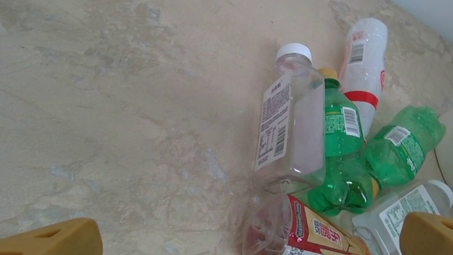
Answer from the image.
I'm aiming for the green bottle seen at <397, 151>: left or right from here? Answer: Right
What's the straight-line gap from fingertip to the red-and-white bottle seen at <362, 69>? A rough figure will do. Answer: 34 cm
How much reach is still needed along the approach axis to get level with the green bottle seen at <397, 151>? A rough figure will do. Answer: 22 cm
